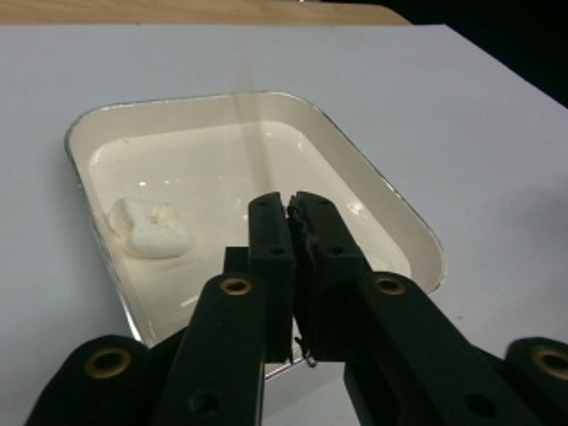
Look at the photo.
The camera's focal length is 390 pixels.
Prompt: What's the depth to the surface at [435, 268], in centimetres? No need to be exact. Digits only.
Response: 19

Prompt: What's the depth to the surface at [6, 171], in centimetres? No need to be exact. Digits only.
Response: 16

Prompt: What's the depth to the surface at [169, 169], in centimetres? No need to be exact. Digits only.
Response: 19

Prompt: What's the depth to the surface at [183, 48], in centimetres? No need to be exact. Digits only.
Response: 28

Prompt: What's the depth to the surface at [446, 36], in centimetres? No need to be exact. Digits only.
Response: 48

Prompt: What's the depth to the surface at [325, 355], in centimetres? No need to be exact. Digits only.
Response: 8

